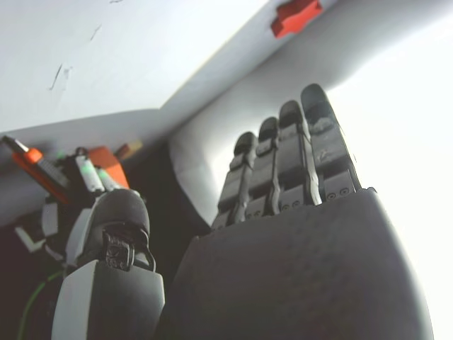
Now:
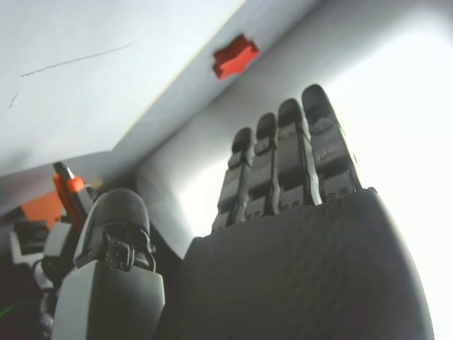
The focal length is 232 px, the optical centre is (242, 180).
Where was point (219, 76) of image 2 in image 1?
[276, 35]
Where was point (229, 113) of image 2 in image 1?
[274, 80]
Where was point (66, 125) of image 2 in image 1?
[130, 73]
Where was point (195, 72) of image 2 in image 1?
[254, 27]
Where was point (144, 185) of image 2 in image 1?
[178, 152]
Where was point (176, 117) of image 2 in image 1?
[221, 80]
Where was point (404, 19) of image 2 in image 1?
out of view
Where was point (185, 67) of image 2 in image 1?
[248, 20]
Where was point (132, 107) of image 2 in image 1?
[190, 61]
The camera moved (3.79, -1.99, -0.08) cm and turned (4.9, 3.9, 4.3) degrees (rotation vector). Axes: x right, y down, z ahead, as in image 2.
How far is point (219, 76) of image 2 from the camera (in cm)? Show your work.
Match in image 1: (276, 35)
Lens distortion: small
Corrected for the turn = (276, 35) rotated by (-4.9, -3.9, -4.3) degrees = (249, 61)
Disparity in x = 249 - 219 = 30 px
Pixels from centre = 249 - 242 = 7 px
Depth = (focal length * move right - pixels from centre * move ahead) / disparity = (232 * 3.79 - 7 * (-0.08)) / 30 = (879.28 - (-0.56)) / 30 = 879.84 / 30 = 29.3 cm
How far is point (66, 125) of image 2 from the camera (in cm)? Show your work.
Match in image 1: (130, 73)
Lens distortion: small
Corrected for the turn = (130, 73) rotated by (-4.9, -3.9, -4.3) degrees = (107, 102)
Disparity in x = 107 - 66 = 41 px
Pixels from centre = 107 - 242 = -135 px
Depth = (focal length * move right - pixels from centre * move ahead) / disparity = (232 * 3.79 - (-135) * (-0.08)) / 41 = (879.28 - 10.8) / 41 = 868.48 / 41 = 21.2 cm
